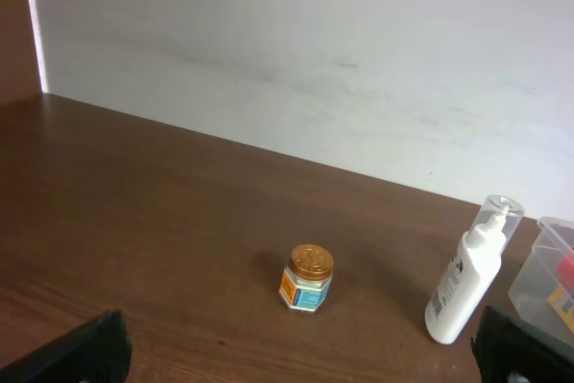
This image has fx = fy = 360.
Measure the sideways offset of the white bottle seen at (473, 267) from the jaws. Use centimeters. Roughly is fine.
13 cm right
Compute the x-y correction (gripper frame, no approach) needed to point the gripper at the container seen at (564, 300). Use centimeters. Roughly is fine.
24 cm right and 16 cm down
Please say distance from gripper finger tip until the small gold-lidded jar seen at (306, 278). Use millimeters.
210 mm
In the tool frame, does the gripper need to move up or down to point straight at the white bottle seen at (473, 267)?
down
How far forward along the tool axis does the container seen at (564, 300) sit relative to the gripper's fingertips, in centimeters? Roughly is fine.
19 cm
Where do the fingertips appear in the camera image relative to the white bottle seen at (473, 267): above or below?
below
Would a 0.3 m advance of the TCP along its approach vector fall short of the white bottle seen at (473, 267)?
no
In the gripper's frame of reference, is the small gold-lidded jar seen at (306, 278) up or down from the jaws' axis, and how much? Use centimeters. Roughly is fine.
12 cm down
